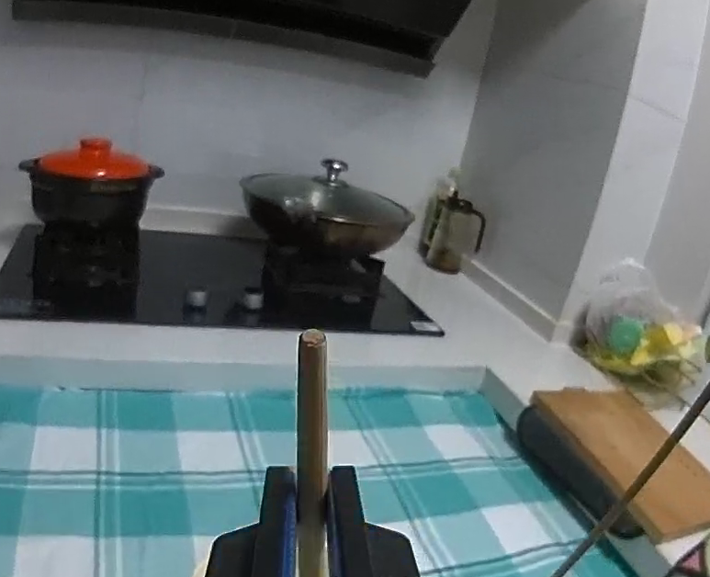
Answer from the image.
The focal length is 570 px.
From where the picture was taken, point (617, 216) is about 100 cm away.
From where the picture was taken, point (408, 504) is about 63 cm away.
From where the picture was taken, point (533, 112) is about 115 cm away.
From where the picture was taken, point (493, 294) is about 123 cm away.
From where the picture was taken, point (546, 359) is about 98 cm away.
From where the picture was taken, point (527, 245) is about 116 cm away.
